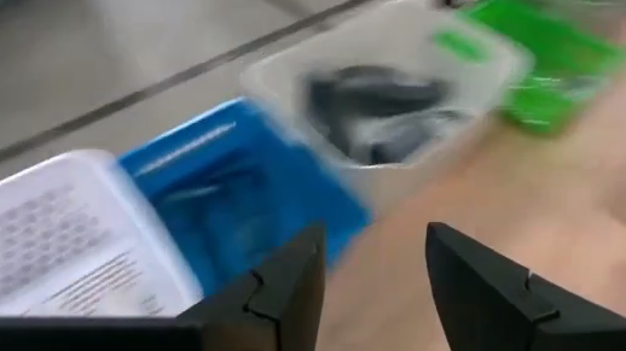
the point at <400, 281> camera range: 27.4 cm
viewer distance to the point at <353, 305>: 26.5 cm
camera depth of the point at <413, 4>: 36.5 cm
